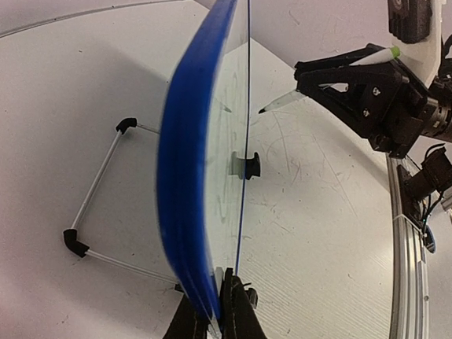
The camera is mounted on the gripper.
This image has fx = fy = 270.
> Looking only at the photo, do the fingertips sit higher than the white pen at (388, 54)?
No.
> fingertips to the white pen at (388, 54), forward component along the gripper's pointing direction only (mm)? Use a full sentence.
For the fingertips to be even with the white pen at (388, 54), the arm must advance 132 millimetres.
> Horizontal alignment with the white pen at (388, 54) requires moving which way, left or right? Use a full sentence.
The white pen at (388, 54) is positioned to the gripper's right.
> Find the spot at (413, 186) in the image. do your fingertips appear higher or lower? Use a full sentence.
The fingertips are lower in the image.
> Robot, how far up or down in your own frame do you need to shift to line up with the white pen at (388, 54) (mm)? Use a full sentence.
In the end effector frame, the vertical misalignment between the approach axis and the white pen at (388, 54) is 81 millimetres up.
